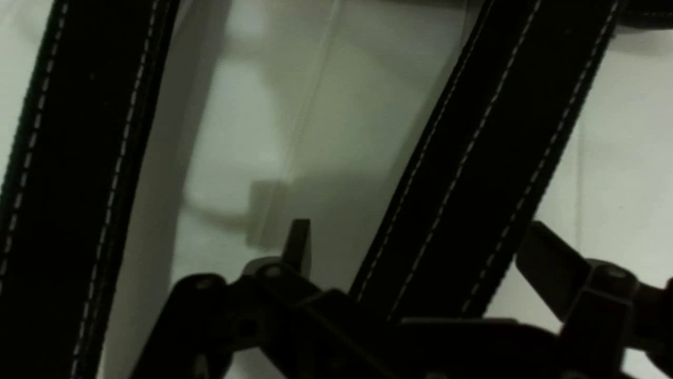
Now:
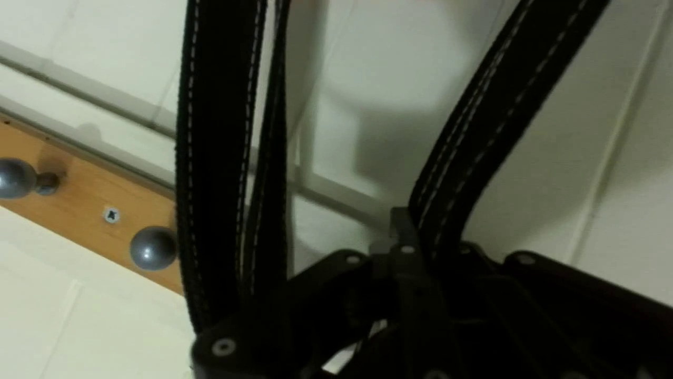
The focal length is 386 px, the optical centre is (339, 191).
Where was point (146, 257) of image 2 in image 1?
out of view
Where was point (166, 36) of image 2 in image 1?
out of view
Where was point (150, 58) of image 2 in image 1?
out of view
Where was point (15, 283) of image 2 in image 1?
out of view
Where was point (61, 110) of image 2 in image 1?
out of view
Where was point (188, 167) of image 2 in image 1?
moved
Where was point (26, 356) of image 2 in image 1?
out of view
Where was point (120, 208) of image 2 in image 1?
out of view
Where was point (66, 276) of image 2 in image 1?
out of view
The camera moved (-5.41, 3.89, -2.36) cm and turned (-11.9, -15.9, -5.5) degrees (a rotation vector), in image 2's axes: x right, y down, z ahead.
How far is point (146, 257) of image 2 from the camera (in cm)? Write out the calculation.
In image 1: out of view, so can't triangulate
Depth by eye: about 16.8 cm
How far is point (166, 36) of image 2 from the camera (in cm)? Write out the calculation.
In image 1: out of view, so can't triangulate
Depth by eye: about 23.8 cm
